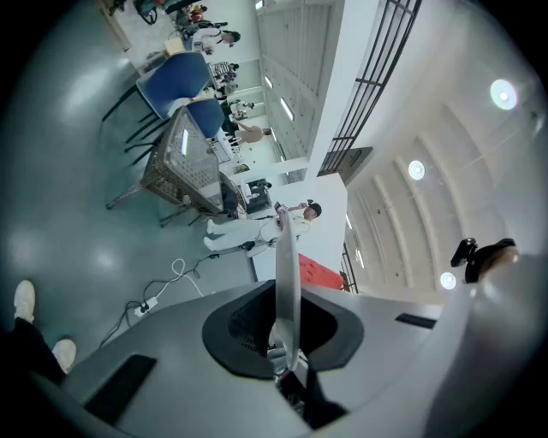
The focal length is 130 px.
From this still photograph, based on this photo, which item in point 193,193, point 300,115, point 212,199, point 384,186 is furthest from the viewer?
point 384,186

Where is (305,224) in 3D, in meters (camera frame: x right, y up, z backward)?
(0.405, -0.101, -1.753)

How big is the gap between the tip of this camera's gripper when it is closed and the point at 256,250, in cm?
180.5

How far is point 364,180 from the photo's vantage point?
5518mm

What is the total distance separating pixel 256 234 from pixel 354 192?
7.237 m

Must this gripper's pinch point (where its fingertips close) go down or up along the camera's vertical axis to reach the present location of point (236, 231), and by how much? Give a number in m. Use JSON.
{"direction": "down", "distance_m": 0.144}

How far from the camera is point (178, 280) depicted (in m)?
1.044

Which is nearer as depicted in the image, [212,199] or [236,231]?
[212,199]

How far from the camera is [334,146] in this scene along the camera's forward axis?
3.181 metres

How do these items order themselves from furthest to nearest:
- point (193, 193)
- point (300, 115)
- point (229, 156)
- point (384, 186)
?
1. point (384, 186)
2. point (300, 115)
3. point (229, 156)
4. point (193, 193)

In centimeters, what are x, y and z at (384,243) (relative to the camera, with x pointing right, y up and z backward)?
(554.0, -134.4, -544.1)

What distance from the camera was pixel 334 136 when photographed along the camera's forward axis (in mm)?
2826

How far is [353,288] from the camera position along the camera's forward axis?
5.361 m

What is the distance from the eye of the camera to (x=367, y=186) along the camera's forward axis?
584.0cm

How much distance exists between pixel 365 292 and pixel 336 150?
878.7 centimetres

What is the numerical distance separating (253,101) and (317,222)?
731.2 cm

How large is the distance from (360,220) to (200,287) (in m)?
8.220

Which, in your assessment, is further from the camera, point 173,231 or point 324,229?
point 324,229

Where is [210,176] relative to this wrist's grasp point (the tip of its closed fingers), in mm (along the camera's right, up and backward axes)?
(-537, 382, -847)

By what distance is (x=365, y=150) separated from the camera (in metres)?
4.770

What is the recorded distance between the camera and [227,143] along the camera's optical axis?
2399mm

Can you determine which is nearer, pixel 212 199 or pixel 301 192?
pixel 212 199

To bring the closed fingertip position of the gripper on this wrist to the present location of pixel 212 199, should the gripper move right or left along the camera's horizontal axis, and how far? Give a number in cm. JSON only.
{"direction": "left", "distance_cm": 47.9}

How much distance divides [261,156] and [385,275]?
9.673m

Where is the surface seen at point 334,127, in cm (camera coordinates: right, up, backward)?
(124.3, 190.4, -229.5)

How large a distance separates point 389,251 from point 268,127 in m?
9.594

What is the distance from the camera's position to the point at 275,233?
1.729 meters
